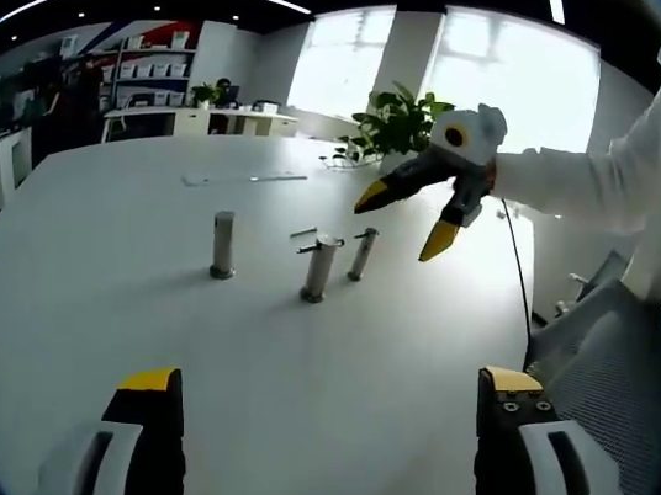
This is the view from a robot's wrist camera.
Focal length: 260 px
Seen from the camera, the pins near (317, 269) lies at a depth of 236 millimetres.
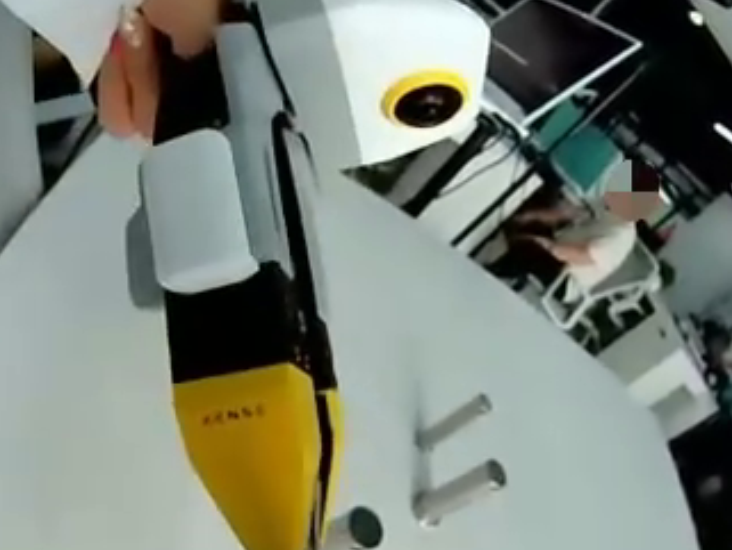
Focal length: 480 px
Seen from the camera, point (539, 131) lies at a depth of 1864 millimetres.
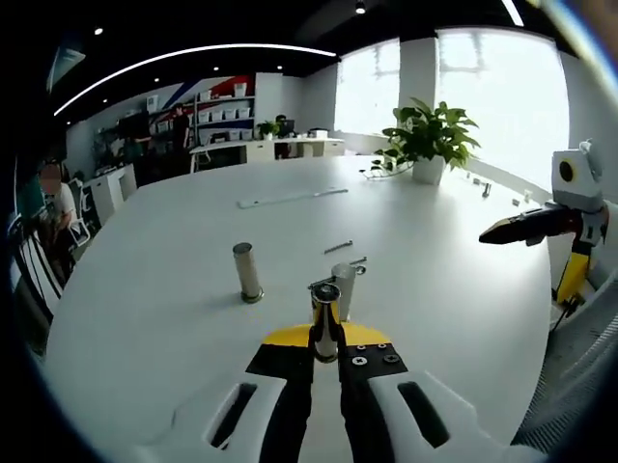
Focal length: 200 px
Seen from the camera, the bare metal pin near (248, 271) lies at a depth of 186 millimetres.
